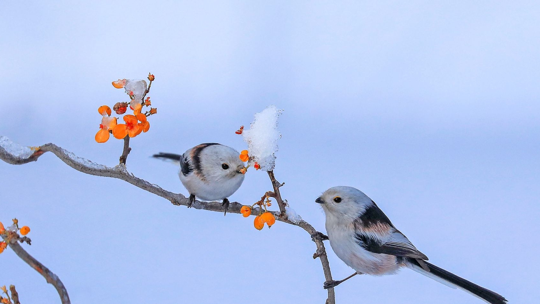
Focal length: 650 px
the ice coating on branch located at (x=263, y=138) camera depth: 14 inches
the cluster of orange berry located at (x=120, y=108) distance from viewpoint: 15 inches
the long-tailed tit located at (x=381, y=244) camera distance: 17 inches
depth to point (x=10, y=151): 19 inches
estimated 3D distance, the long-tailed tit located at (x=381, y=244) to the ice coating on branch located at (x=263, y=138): 5 inches
